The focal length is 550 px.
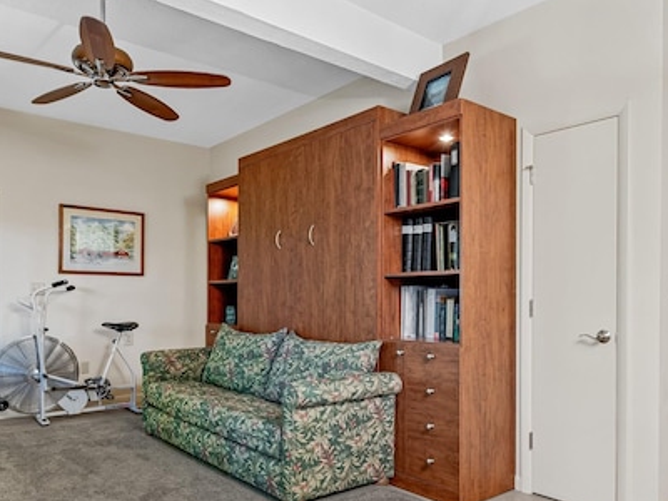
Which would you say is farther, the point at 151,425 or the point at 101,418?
the point at 101,418

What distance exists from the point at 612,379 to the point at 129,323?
433cm

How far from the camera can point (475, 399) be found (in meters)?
2.78

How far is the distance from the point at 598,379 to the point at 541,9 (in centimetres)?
201

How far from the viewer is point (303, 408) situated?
265 centimetres

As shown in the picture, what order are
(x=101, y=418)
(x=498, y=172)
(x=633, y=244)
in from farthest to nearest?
(x=101, y=418), (x=498, y=172), (x=633, y=244)

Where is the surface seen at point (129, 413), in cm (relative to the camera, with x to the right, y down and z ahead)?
(-189, 151, 493)

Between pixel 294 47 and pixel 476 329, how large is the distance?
6.07 ft

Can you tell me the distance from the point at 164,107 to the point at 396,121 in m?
1.50

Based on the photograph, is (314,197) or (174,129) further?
(174,129)

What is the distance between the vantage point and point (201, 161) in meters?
6.28

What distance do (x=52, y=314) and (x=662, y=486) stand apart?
503 centimetres

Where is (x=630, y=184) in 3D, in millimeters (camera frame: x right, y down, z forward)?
(1409, -306, 2609)

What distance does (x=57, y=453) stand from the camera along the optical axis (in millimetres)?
3617

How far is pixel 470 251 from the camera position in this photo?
2843 millimetres

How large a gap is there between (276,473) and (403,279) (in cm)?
139

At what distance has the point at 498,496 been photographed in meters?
2.83

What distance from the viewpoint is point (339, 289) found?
3480 mm

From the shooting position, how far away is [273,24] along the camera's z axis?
292 centimetres

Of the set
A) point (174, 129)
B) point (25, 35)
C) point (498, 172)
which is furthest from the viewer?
point (174, 129)

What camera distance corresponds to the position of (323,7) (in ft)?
10.3

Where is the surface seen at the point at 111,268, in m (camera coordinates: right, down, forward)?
(-2.25, 0.19, 5.55)

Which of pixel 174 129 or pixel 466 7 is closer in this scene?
pixel 466 7
